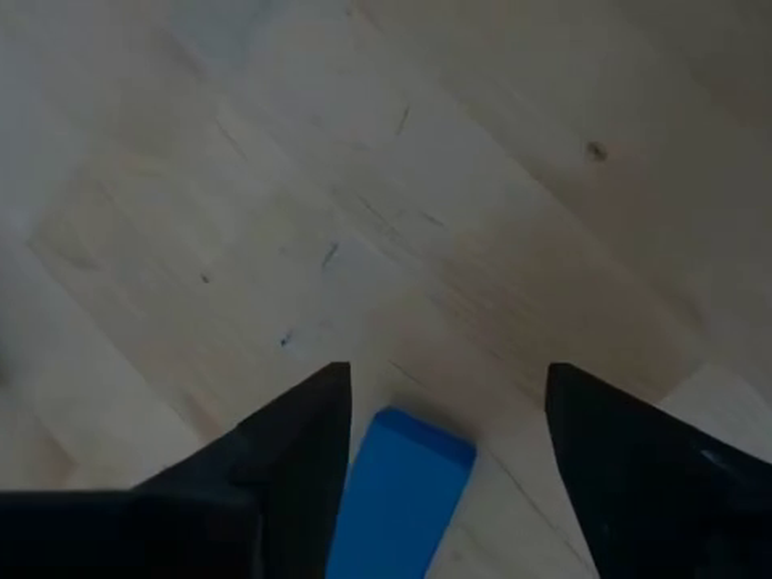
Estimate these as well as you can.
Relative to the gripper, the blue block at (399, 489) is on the left.
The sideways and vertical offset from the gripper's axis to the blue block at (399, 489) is 12 mm left and 42 mm down.
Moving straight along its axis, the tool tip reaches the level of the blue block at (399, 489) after 15 mm.
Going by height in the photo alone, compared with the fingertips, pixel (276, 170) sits higher.
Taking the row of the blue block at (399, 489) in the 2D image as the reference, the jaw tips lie above it.
